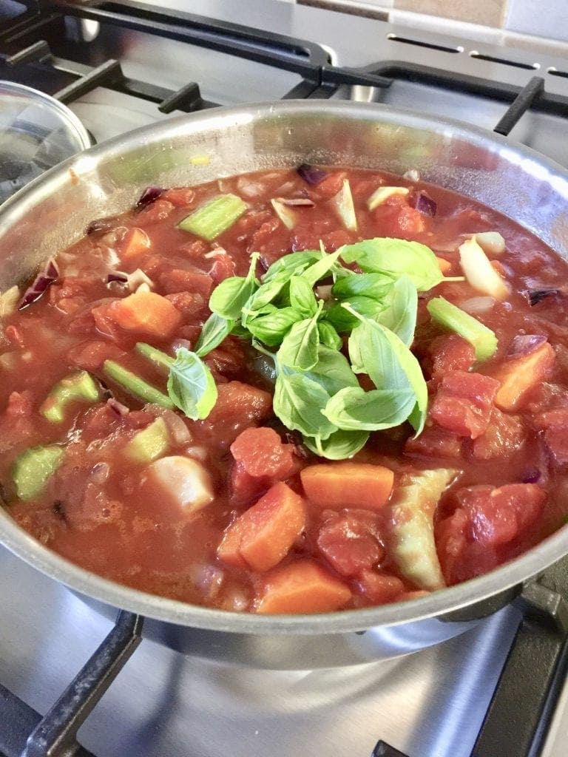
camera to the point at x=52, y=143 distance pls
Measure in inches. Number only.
23.6
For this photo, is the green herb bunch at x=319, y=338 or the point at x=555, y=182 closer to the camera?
green herb bunch at x=319, y=338
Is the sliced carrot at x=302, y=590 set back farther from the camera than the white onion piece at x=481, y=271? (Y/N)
N
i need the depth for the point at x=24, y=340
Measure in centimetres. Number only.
50.3
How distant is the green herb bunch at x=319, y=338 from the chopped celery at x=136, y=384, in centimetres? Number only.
8.7
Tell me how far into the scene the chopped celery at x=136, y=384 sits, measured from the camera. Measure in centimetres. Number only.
46.8
